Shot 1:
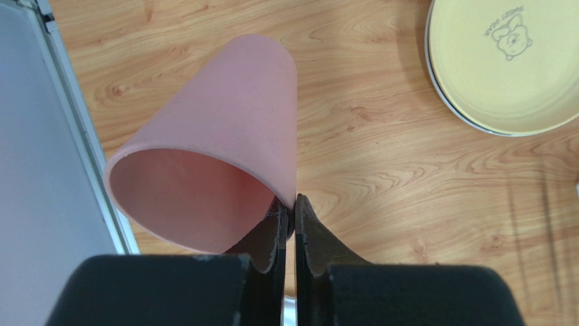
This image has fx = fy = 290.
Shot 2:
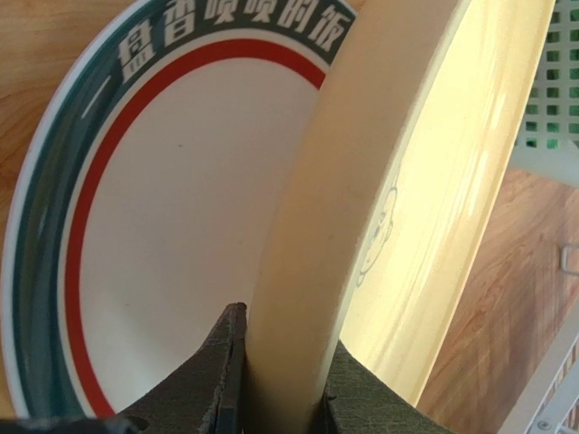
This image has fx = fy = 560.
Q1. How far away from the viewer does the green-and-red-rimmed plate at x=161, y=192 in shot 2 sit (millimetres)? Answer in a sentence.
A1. The green-and-red-rimmed plate at x=161, y=192 in shot 2 appears at a camera distance of 177 mm.

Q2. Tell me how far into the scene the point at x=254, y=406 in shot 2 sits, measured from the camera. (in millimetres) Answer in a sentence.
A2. Seen from the camera, the point at x=254, y=406 in shot 2 lies at a depth of 98 mm.

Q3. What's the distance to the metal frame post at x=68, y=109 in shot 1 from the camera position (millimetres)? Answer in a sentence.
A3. The distance from the camera to the metal frame post at x=68, y=109 in shot 1 is 349 mm.

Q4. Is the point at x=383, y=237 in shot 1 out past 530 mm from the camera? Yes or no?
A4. no

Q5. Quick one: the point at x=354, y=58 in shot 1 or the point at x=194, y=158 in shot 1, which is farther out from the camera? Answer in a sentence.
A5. Of the point at x=194, y=158 in shot 1 and the point at x=354, y=58 in shot 1, the one with the larger depth is the point at x=354, y=58 in shot 1.

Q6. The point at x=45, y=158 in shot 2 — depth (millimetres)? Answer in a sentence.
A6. The point at x=45, y=158 in shot 2 appears at a camera distance of 126 mm.

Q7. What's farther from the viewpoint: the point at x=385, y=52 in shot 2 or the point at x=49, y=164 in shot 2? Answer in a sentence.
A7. Of the two, the point at x=385, y=52 in shot 2 and the point at x=49, y=164 in shot 2, the farther is the point at x=49, y=164 in shot 2.

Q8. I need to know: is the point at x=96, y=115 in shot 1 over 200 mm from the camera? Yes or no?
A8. yes

